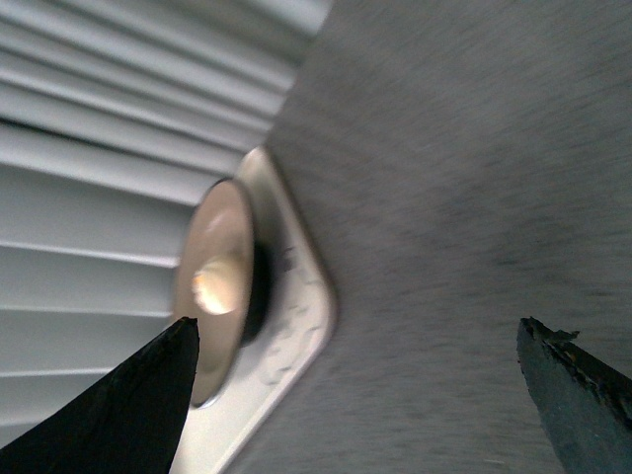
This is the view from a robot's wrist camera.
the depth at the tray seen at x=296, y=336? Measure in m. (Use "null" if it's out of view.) 0.318 m
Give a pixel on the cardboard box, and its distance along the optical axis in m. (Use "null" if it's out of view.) null
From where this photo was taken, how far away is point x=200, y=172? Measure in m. 0.472 m
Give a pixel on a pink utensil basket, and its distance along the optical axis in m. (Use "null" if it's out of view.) null
